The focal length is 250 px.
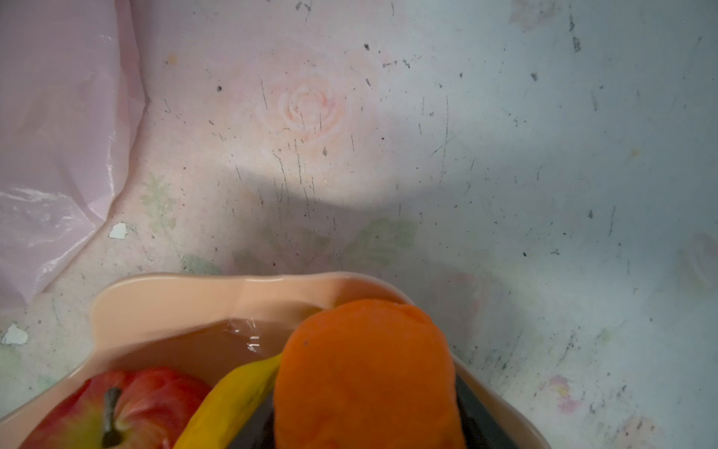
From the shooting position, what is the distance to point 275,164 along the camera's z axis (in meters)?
0.162

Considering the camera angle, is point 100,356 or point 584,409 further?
point 584,409

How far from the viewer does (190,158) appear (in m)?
0.161

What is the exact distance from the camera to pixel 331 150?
6.41 inches

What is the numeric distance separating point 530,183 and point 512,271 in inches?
2.19

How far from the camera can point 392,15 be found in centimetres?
16.0

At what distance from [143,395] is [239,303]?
0.047 m

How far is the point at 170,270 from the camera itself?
16.4cm

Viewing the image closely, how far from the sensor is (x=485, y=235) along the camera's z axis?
168 millimetres

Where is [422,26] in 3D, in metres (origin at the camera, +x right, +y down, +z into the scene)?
(0.037, -0.124, 0.161)

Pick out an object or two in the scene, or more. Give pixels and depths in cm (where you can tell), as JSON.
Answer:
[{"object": "knobbly orange ball", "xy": [365, 373]}, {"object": "peach scalloped plate", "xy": [175, 299], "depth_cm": 10.8}]

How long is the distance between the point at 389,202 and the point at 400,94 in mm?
65

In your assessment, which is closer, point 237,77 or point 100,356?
point 100,356

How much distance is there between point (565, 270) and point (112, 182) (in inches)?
11.67

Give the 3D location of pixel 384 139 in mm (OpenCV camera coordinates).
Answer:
(13, -57, 163)

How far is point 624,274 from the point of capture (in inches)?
6.74

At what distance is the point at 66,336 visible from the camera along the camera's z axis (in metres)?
0.165
